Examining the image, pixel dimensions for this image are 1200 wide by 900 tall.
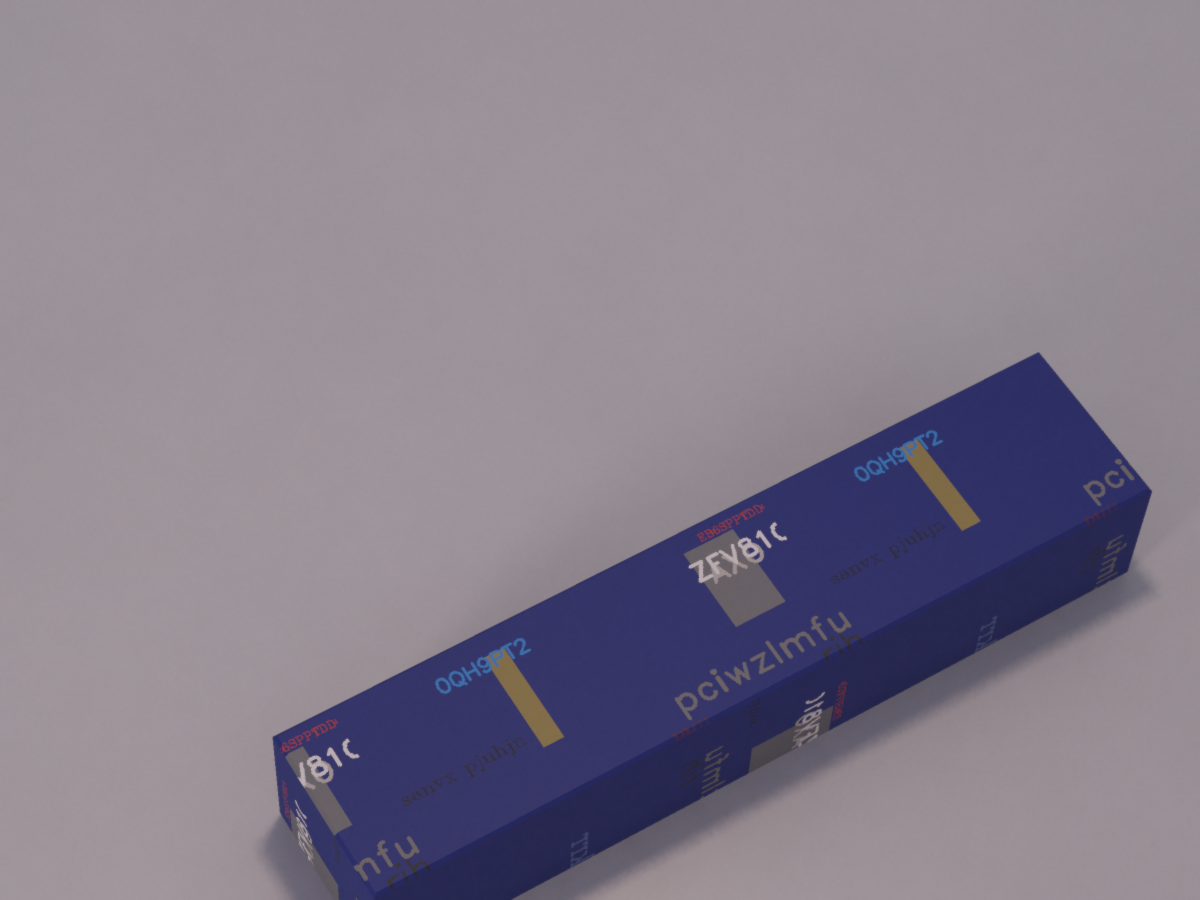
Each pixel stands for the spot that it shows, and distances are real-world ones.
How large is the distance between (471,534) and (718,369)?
7.3 centimetres

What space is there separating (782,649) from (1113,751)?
0.083 m

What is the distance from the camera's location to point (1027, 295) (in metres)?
0.818

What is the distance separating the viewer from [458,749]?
70.6 centimetres

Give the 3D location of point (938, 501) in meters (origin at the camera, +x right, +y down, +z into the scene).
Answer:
(0.073, 0.011, 0.743)

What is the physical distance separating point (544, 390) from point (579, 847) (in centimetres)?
12.3

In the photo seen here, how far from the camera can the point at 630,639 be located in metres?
0.722

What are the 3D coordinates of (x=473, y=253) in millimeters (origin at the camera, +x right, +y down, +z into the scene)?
(-30, -47, 820)

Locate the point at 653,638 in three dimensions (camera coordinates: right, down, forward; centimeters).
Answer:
(1.1, 4.0, 72.2)

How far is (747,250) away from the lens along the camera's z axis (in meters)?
0.823

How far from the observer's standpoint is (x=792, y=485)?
0.744m

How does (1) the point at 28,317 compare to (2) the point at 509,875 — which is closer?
(2) the point at 509,875

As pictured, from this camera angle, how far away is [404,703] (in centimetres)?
71.2

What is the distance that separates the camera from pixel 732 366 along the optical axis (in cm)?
80.4

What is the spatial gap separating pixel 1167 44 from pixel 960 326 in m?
0.105

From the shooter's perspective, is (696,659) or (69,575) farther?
(69,575)

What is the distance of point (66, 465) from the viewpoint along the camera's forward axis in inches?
30.83

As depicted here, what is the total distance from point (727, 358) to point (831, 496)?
7.3cm

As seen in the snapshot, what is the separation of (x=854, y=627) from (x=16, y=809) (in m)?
0.183

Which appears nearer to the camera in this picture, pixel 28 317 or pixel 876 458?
pixel 876 458

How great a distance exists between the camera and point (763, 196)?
2.730 ft
